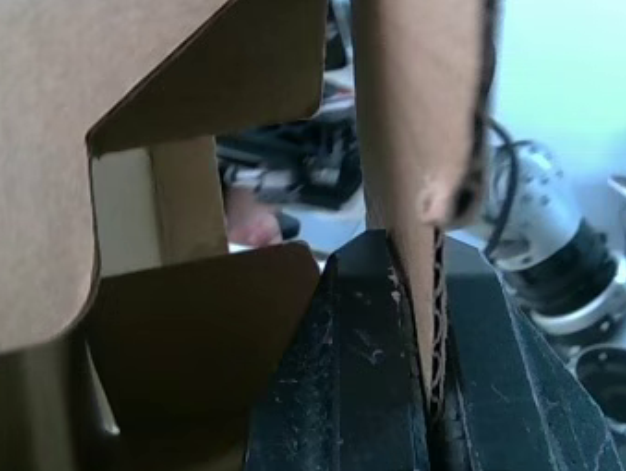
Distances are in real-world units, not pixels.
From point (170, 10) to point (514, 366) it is 4.6 cm.
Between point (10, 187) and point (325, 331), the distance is 3.4 cm.
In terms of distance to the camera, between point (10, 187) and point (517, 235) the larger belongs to point (517, 235).
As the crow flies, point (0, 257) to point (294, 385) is 3.1 cm.
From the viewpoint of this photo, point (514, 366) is 6.7 cm away.
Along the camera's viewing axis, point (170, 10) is 6.9 cm out.
